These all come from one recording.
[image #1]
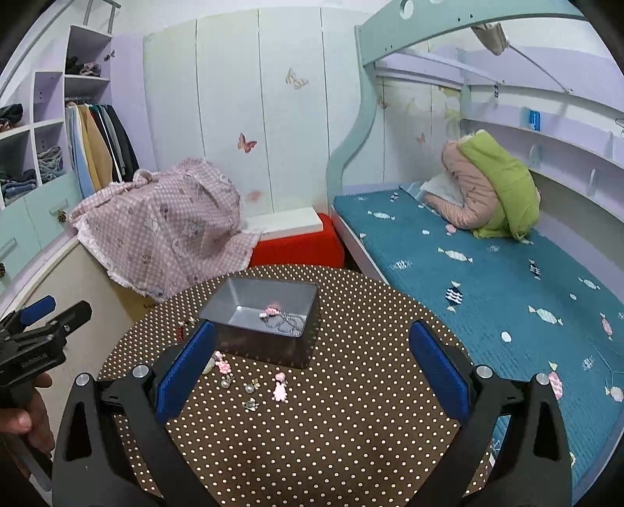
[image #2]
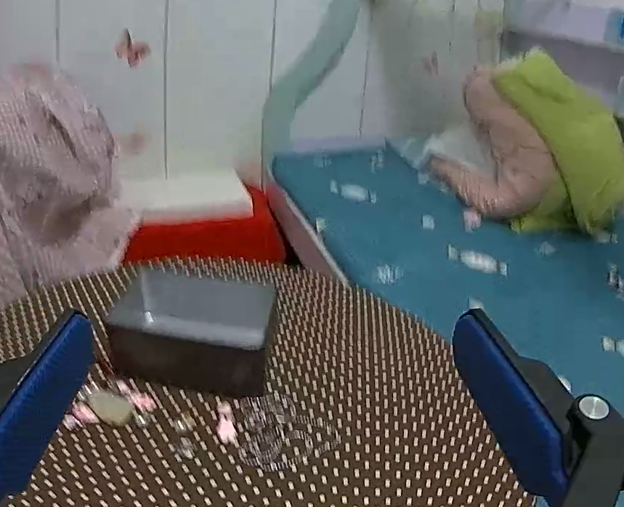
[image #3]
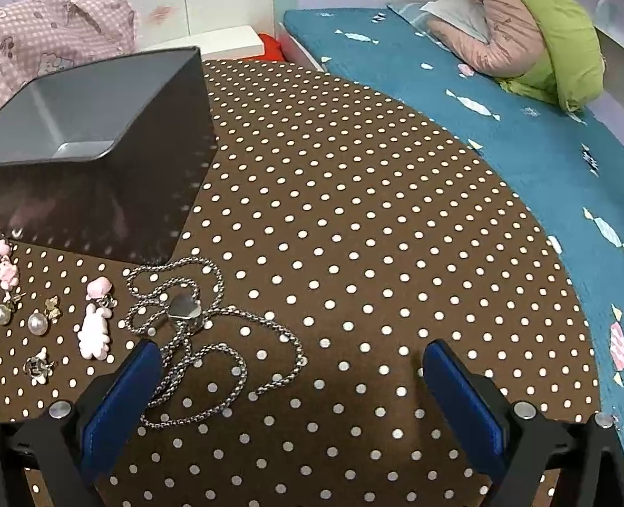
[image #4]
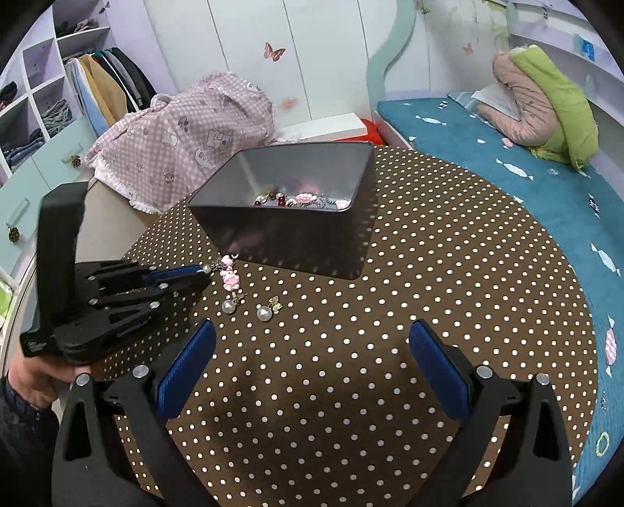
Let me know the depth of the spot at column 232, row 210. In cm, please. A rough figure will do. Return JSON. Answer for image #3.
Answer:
{"result_cm": 16}
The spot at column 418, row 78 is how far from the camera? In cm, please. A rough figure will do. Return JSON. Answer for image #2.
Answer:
{"result_cm": 178}
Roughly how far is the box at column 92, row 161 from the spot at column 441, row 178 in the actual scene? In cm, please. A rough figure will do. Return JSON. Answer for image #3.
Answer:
{"result_cm": 18}
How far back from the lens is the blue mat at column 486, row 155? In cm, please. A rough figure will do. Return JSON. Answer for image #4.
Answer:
{"result_cm": 70}
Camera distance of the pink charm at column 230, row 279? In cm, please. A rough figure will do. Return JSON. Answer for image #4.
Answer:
{"result_cm": 20}
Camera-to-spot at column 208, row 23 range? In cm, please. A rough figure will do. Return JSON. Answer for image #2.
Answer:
{"result_cm": 140}
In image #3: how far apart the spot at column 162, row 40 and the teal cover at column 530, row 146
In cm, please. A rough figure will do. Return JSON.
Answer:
{"result_cm": 142}
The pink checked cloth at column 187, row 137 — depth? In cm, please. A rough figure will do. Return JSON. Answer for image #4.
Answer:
{"result_cm": 66}
